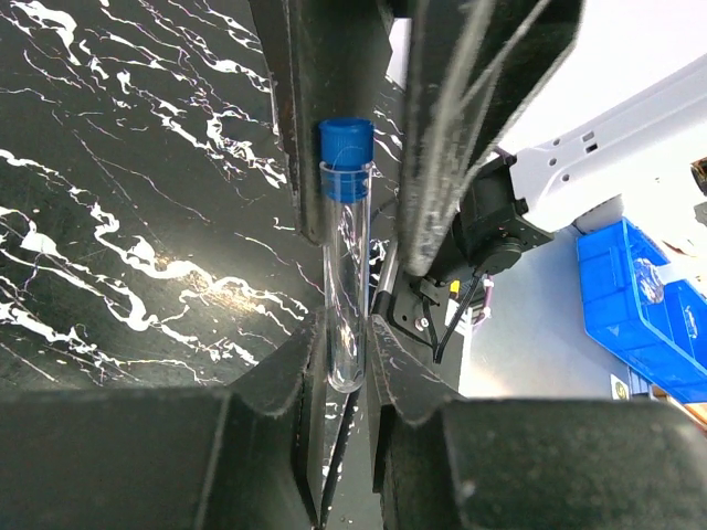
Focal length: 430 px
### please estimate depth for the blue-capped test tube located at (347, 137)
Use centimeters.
9.8 cm.

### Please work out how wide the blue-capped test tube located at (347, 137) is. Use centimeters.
1.2 cm.

